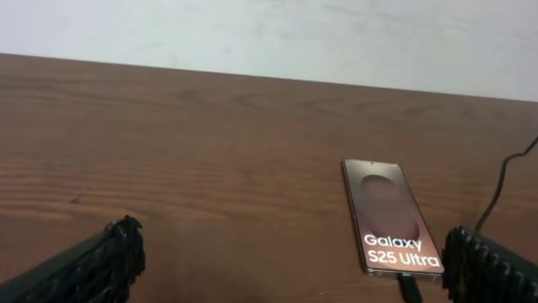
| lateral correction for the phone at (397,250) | right |
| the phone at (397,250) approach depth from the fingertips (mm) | 152 |
